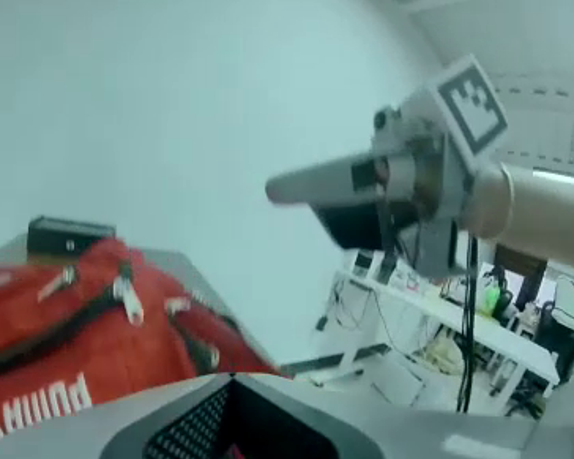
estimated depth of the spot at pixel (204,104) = 798 millimetres
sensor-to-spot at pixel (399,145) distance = 174 millimetres
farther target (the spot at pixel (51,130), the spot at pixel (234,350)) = The spot at pixel (51,130)
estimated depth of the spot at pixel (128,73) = 616 millimetres
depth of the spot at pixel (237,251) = 1008 millimetres
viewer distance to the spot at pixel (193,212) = 851 millimetres
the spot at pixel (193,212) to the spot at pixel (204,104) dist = 403 millimetres
